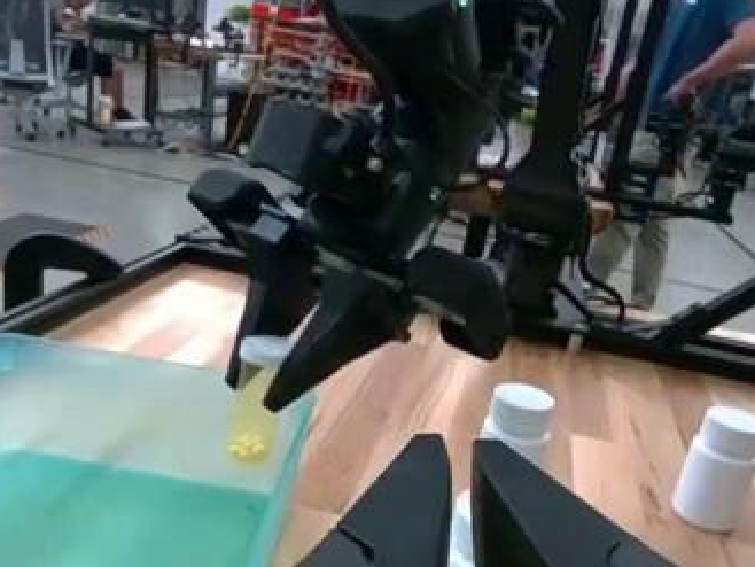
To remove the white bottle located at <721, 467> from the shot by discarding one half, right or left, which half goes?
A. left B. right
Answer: B
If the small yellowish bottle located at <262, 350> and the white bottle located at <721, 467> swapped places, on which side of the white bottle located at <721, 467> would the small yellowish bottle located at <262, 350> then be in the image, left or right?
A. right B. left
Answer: A
